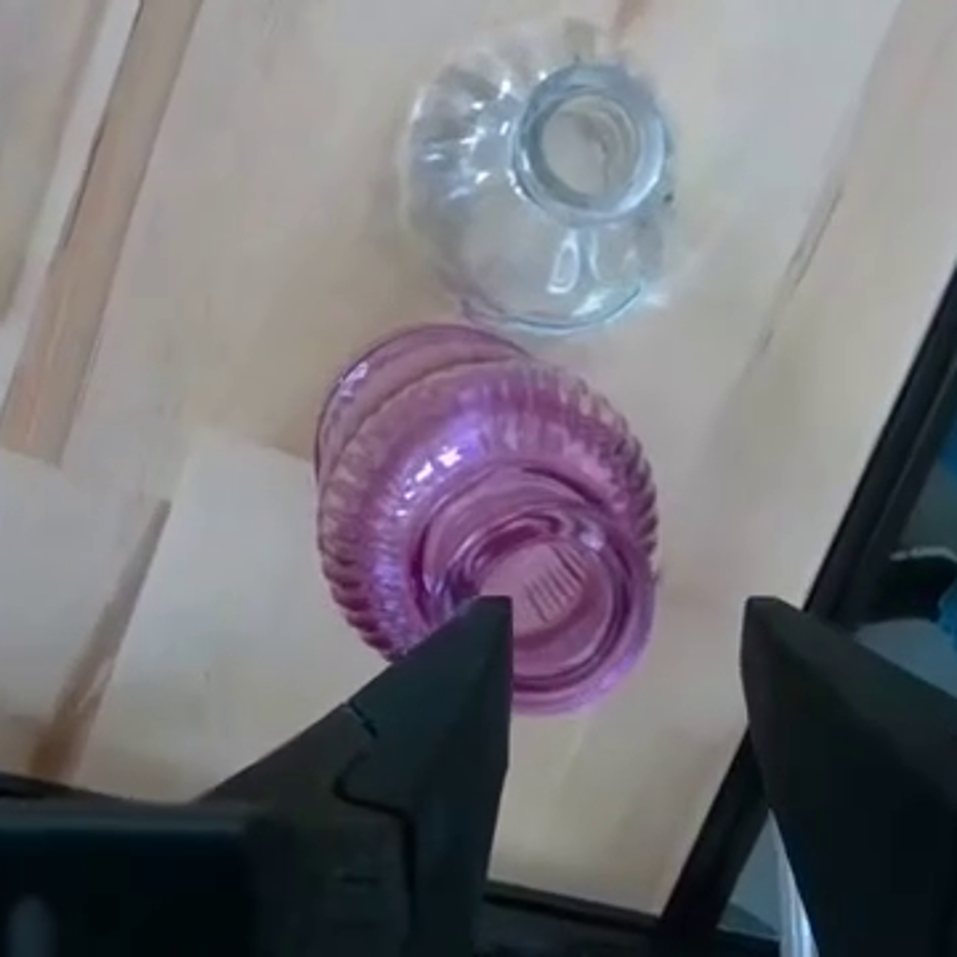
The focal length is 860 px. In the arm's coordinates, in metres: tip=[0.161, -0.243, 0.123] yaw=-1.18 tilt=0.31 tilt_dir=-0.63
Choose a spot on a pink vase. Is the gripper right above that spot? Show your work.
Pink vase: at (493, 514)
Going straight down, the gripper lands at: (588, 584)
Error right in the picture ≈ -0.013 m
Error up in the picture ≈ 0.011 m
Picture right, in the arm's axes = (cos(yaw), sin(yaw)) = (cos(-1.18), sin(-1.18)) = (0.381, -0.925)
Picture up, in the arm's axes = (-sin(yaw), cos(yaw)) = (0.925, 0.381)
Move = error right * picture right + error up * picture up = -0.013 * (0.381, -0.925) + 0.011 * (0.925, 0.381) = (0.005, 0.016) m
Target = tip + move = (0.161, -0.243) + (0.005, 0.016) = (0.166, -0.227) m
Length of the move = sqrt(0.005^2 + 0.016^2) = 0.017 m
Lined up (within 0.02 m)? 0.017 < 0.02, so yes
